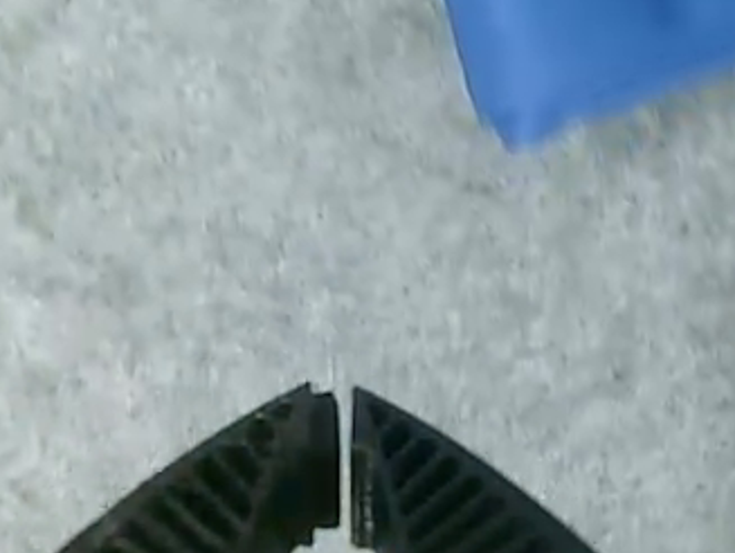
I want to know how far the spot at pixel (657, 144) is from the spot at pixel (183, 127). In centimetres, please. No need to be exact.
10 cm
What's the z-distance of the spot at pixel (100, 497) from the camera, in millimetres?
254 mm
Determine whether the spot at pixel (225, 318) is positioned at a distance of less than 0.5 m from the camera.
Yes
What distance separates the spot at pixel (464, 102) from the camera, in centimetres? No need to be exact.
21 cm
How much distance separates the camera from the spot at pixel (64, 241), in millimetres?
230 mm
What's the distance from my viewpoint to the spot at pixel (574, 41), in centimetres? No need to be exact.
17 cm
